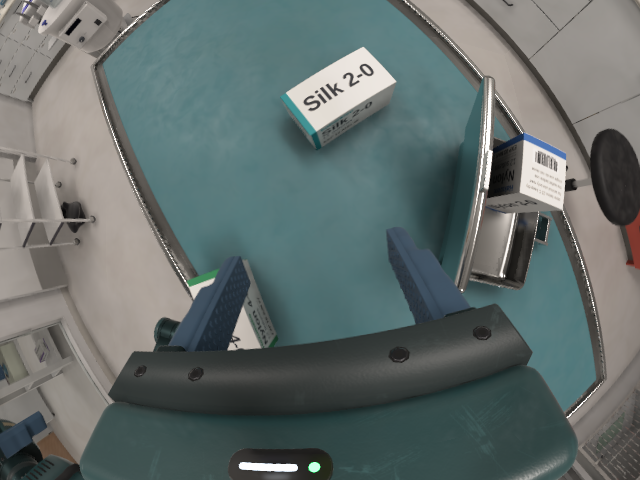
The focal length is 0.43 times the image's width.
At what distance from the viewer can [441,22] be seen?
39.85 inches

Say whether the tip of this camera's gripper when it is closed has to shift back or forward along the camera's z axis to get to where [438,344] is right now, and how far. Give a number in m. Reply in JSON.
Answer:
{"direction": "back", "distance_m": 0.098}

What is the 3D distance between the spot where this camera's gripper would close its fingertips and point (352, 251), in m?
0.18

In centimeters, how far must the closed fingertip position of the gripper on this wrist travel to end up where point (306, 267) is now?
18.5

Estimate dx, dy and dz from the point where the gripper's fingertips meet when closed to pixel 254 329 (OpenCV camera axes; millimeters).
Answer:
(-70, 90, 135)

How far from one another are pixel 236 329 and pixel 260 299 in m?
0.06

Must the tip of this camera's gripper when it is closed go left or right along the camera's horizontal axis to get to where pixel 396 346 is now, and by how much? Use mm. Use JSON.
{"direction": "right", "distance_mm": 20}

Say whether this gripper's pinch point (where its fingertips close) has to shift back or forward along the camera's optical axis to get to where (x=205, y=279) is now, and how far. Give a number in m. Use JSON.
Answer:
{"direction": "forward", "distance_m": 0.134}

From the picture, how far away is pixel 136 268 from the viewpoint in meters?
1.24

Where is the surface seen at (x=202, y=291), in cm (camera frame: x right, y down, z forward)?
(-5.6, 2.5, 12.1)

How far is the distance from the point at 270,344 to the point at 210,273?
11.2cm

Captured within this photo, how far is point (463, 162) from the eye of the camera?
24.3cm

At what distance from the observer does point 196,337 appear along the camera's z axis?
9.2 cm

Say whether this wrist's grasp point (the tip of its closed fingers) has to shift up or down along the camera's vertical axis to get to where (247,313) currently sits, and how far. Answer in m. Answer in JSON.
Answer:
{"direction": "down", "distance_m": 0.071}

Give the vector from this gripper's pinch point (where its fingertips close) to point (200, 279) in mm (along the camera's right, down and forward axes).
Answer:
(-132, 35, 135)

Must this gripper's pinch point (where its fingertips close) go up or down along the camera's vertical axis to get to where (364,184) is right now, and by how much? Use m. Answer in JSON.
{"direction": "up", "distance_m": 0.077}

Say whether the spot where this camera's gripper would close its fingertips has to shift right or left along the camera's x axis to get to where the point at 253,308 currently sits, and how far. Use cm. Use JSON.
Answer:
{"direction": "left", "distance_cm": 7.5}

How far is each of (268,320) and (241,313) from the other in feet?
0.20

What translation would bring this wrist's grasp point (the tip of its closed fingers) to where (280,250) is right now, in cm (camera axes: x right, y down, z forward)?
(-4.6, 0.3, 18.5)

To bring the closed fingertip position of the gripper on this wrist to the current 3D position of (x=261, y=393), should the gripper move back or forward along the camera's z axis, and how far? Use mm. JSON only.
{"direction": "back", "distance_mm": 100}
